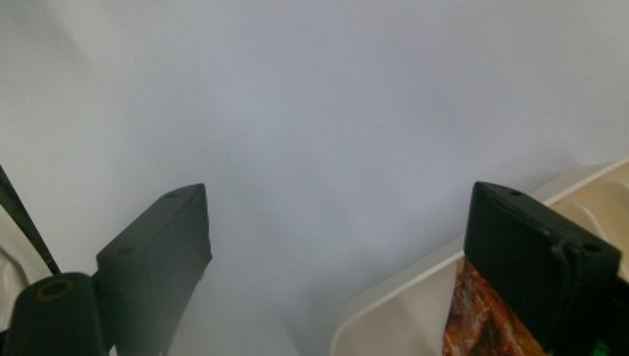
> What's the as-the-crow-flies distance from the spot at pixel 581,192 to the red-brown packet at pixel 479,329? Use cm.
Approx. 10.2 centimeters.
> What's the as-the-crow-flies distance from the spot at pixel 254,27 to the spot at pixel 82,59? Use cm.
Approx. 13.3 centimeters.
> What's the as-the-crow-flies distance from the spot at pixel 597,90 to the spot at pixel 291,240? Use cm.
Approx. 24.0 centimeters.
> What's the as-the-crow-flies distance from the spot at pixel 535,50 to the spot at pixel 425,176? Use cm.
Approx. 11.7 centimeters.
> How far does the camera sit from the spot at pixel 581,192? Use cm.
Approx. 20.9 centimeters.
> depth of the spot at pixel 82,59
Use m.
Approx. 0.257 meters.
